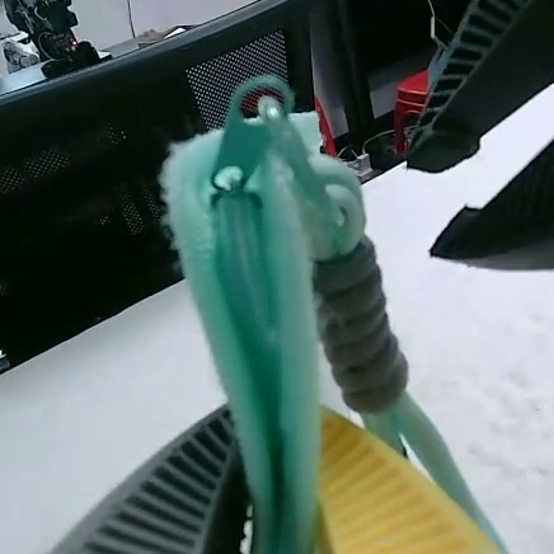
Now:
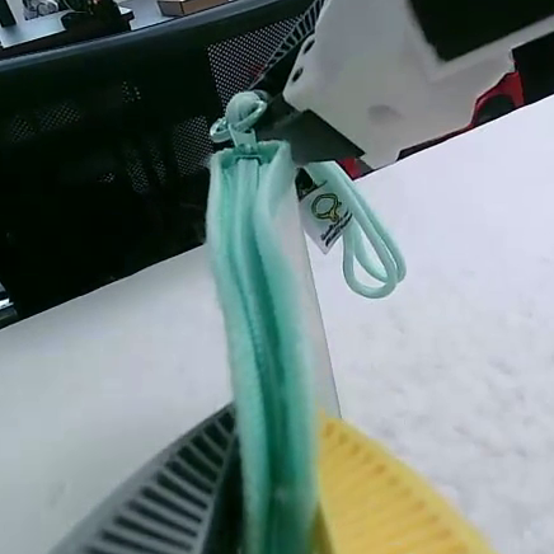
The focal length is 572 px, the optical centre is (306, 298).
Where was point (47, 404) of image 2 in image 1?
[41, 456]
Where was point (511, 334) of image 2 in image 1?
[521, 342]
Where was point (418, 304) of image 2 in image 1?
[421, 319]
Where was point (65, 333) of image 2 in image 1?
[60, 380]
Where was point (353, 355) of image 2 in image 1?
hidden
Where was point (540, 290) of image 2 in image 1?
[549, 293]
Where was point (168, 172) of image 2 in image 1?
[161, 209]
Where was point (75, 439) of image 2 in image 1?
[69, 490]
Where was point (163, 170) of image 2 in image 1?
[155, 208]
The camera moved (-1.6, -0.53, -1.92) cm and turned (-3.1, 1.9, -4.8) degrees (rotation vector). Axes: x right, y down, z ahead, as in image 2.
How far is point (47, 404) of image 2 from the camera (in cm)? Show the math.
Match in image 1: (41, 456)
Lens distortion: small
Corrected for the turn = (41, 456) rotated by (3.1, -1.9, 4.8) degrees = (10, 402)
Shift in x = 10 − 47 = -37 px
Pixels from centre = 10 − 306 = -296 px
Depth = (focal length × move right − pixels from centre × move ahead) ÷ shift = (572 × (-1.6) − (-296) × (-1.92)) ÷ (-37) = (-915.2 − 568.32) ÷ (-37) = -1483.52 ÷ (-37) = 40.1 cm
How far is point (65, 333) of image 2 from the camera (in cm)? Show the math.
Match in image 1: (60, 380)
Lens distortion: small
Corrected for the turn = (60, 380) rotated by (3.1, -1.9, 4.8) degrees = (34, 328)
Shift in x = 34 − 65 = -31 px
Pixels from centre = 34 − 306 = -272 px
Depth = (focal length × move right − pixels from centre × move ahead) ÷ shift = (572 × (-1.6) − (-272) × (-1.92)) ÷ (-31) = (-915.2 − 522.24) ÷ (-31) = -1437.44 ÷ (-31) = 46.4 cm
